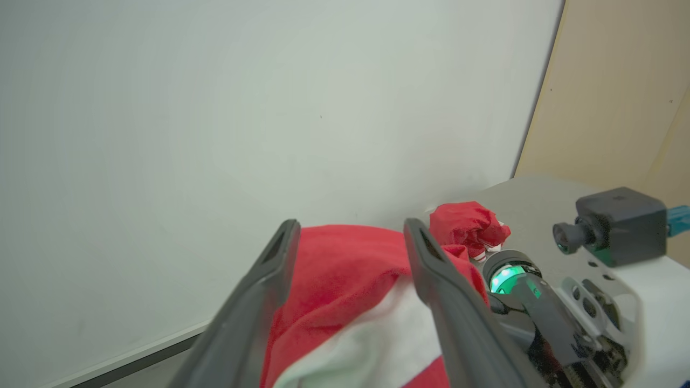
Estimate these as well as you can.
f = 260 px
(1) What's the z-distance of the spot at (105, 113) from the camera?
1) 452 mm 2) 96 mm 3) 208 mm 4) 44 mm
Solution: 1
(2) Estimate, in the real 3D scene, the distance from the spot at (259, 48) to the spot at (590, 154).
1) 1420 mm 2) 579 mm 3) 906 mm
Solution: 1
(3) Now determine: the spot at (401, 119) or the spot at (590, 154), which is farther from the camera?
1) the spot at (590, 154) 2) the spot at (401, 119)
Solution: 1
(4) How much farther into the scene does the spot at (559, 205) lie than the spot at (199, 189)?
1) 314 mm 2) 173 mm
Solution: 2
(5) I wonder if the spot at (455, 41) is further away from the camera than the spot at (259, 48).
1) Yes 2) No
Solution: 1
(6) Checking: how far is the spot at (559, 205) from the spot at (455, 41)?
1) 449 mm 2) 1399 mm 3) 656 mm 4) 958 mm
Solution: 3
